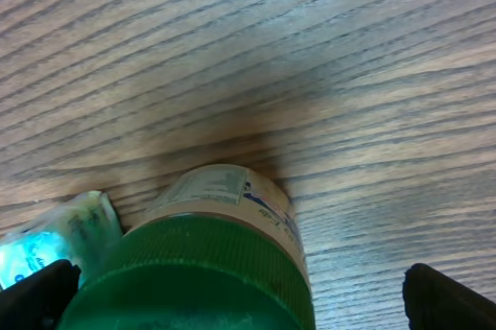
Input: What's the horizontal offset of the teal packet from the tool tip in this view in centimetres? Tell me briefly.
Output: From here, 6.6 cm left.
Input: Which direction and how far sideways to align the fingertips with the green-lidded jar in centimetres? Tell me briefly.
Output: Just about 1.0 cm left.
